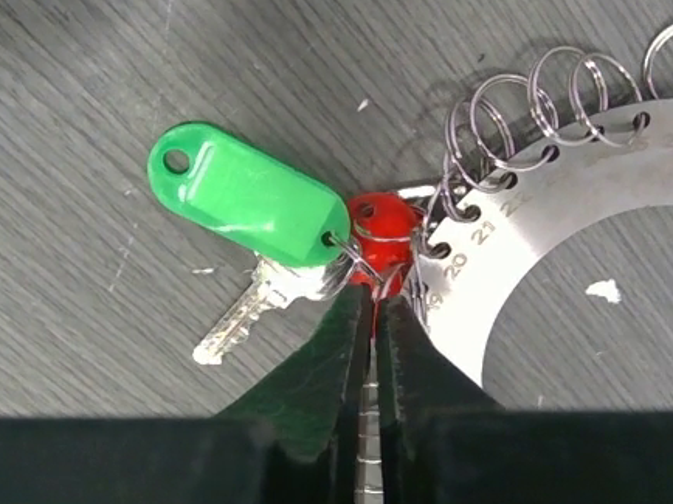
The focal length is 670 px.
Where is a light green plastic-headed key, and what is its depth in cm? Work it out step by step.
Pixel: (222, 185)
Opposite edges: (152, 148), (341, 243)
Size in pixels = √((341 - 152)² + (243 - 148)²) = 212 px
Actual size ≈ 4.8 cm
Distance = focal length × actual size / size in pixels = 670 × 4.8 / 212 = 15.2 cm
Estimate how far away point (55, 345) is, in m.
0.168
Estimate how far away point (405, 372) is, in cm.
9.4
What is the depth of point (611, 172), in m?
0.166
